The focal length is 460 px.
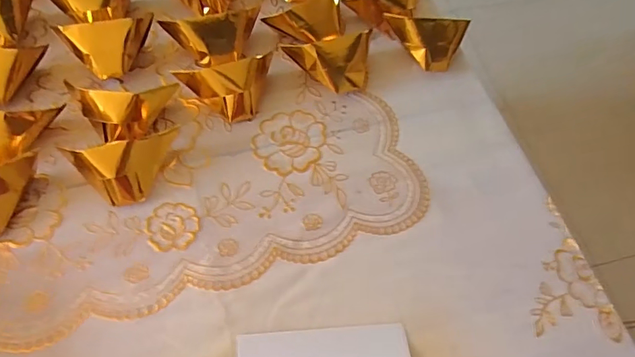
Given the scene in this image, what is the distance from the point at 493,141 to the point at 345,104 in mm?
157

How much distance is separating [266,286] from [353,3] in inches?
13.36

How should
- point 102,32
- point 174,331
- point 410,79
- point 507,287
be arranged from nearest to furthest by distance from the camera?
point 174,331
point 507,287
point 102,32
point 410,79

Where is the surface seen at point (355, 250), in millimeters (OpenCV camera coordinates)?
(34, 65, 415)

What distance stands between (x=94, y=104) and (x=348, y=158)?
9.69 inches

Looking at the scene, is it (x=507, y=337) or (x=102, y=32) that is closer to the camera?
(x=507, y=337)

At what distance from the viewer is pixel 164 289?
38.7 centimetres

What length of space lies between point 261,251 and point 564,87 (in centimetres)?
124.9

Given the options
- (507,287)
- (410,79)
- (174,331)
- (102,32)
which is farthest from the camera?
(410,79)

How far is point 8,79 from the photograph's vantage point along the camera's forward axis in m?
0.45

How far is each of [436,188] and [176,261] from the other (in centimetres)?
25.0

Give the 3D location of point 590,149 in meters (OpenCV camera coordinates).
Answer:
(0.732, -0.079, 1.248)

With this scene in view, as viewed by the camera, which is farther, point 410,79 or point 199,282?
point 410,79

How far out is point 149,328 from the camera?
37.4cm

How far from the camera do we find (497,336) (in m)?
0.39

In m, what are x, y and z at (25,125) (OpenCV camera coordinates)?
(-0.266, -0.048, 0.423)

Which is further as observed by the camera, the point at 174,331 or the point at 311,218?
the point at 311,218

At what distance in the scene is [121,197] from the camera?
0.41m

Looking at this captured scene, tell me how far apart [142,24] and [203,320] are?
0.31 metres

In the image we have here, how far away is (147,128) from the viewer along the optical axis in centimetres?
44.9

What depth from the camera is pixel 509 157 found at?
1.537 feet

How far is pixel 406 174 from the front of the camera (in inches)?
17.94

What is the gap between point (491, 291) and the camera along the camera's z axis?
40.9 cm
